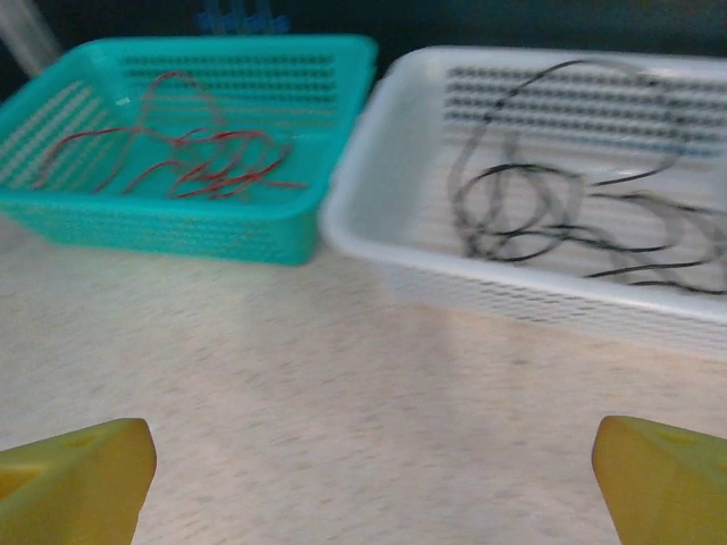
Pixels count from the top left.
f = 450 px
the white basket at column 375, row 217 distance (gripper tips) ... 271 millimeters.
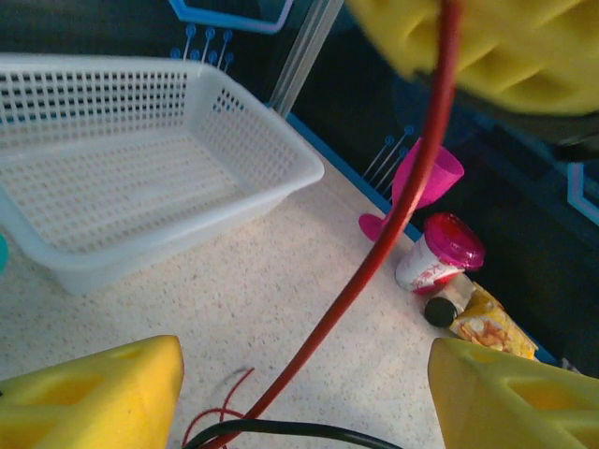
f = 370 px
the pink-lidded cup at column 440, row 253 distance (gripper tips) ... 428 millimeters.
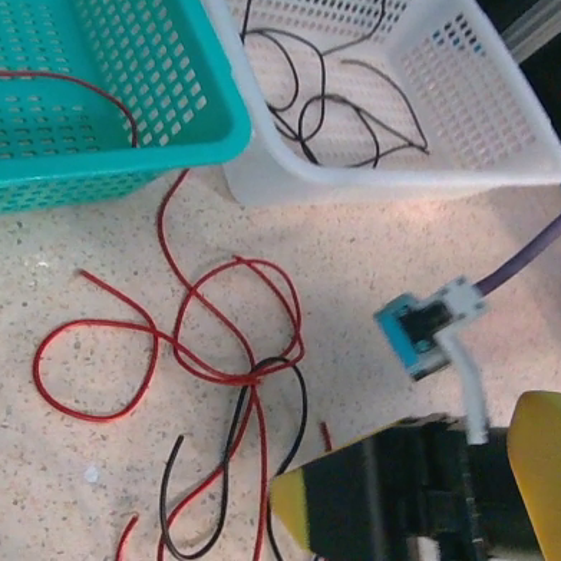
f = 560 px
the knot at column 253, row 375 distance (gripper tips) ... 271 millimeters.
